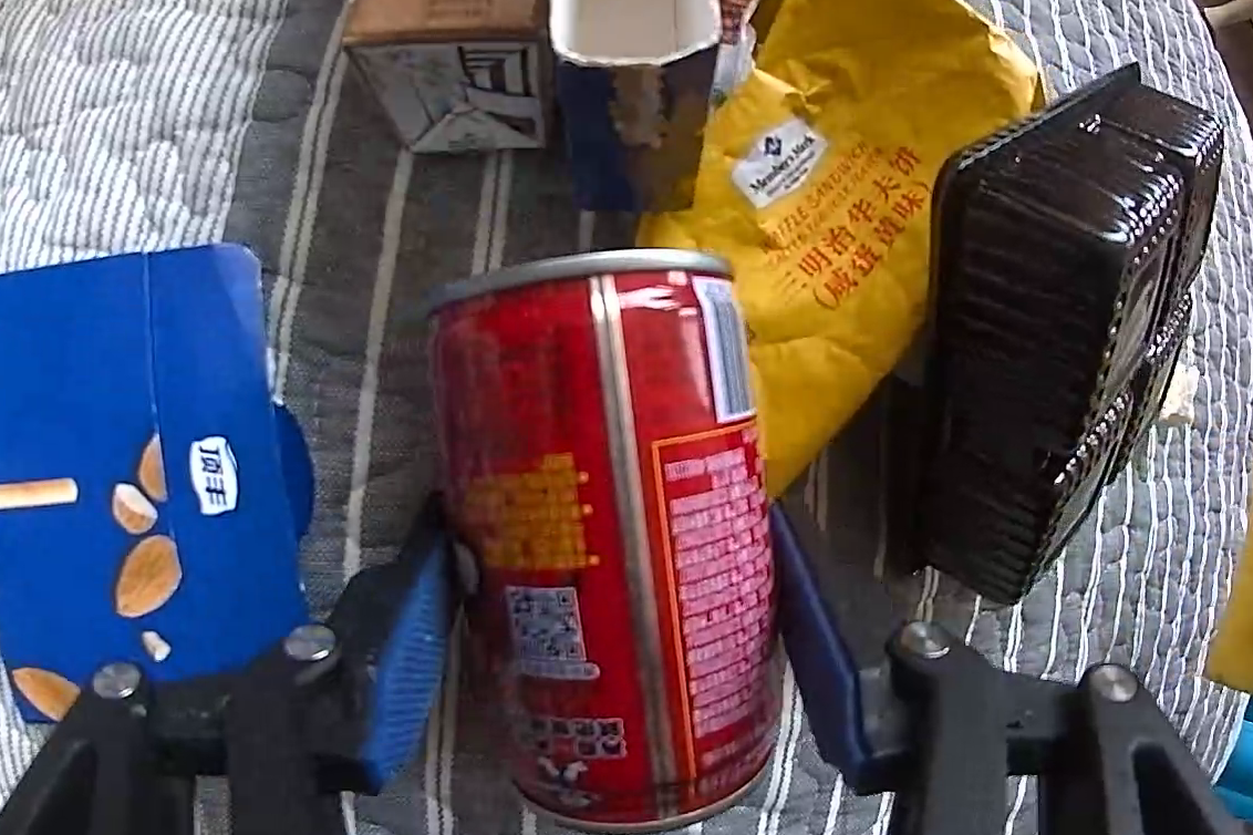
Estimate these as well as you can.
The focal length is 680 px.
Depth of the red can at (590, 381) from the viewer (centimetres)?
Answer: 8.4 centimetres.
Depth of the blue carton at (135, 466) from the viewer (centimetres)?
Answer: 10.0 centimetres.
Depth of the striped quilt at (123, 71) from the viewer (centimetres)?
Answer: 12.5 centimetres.
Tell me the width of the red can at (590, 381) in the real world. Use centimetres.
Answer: 4.1 centimetres.
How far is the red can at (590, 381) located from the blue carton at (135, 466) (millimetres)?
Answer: 87 millimetres.
